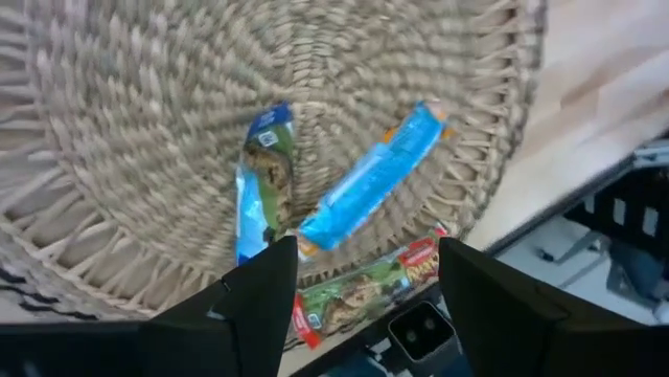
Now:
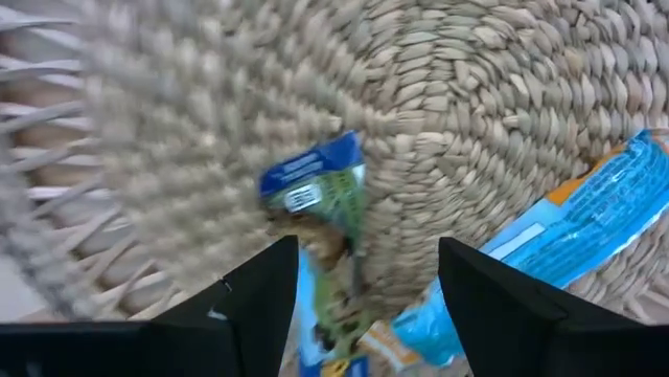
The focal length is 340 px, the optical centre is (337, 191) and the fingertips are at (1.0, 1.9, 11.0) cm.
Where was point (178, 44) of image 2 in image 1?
[127, 31]
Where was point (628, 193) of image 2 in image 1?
[417, 132]
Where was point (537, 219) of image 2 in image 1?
[377, 153]
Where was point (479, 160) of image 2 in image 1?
[342, 119]
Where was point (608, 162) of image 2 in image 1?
[407, 118]
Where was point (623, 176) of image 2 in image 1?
[414, 124]
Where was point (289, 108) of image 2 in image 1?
[218, 83]
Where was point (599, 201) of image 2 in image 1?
[405, 138]
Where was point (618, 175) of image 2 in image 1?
[412, 124]
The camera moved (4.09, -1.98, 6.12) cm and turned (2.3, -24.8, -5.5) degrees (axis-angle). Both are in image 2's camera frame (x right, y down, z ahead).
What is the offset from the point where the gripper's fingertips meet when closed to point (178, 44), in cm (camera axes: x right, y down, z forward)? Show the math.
In image 1: (127, 31)
Lens distortion: small
With the camera's turn undone = (127, 31) rotated by (-2.3, 24.8, 5.5) degrees = (310, 58)
Shift in x = 310 - 178 = 132 px
Pixels from centre = 310 - 337 = -27 px
Depth = (focal length * move right - pixels from centre * move ahead) / shift = (340 * 4.09 - (-27) * 6.12) / 132 = (1390.6 - (-165.24)) / 132 = 1555.84 / 132 = 11.8 cm
Right of the camera = (x - centre x) * depth / focal length = (178 - 337) * 11.8 / 340 = -5.5 cm
Down from the camera = (y - centre y) * depth / focal length = (44 - 191) * 11.8 / 340 = -5.1 cm
From the fingertips = (right, down, depth) - fingertips = (-5.5, -5.1, 11.8) - (1.0, 1.9, 11.0) = (-6.5, -7.0, 0.8) cm
Between the fingers? no
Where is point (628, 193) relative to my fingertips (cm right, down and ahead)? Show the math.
In image 1: (417, 132)
Lens distortion: small
With the camera's turn undone = (417, 132) rotated by (-2.3, 24.8, 5.5) degrees = (608, 152)
Shift in y = 152 - 193 = -41 px
Pixels from centre = 152 - 191 = -39 px
Depth = (focal length * move down - pixels from centre * move ahead) / shift = (340 * (-1.98) - (-39) * 6.12) / (-41) = (-673.2 - (-238.68)) / (-41) = -434.52 / (-41) = 10.6 cm
Right of the camera = (x - centre x) * depth / focal length = (628 - 337) * 10.6 / 340 = 9.1 cm
Down from the camera = (y - centre y) * depth / focal length = (193 - 191) * 10.6 / 340 = 0.1 cm
From the fingertips = (right, down, depth) - fingertips = (9.1, 0.1, 10.6) - (1.0, 1.9, 11.0) = (8.1, -1.8, -0.4) cm
Between the fingers? no
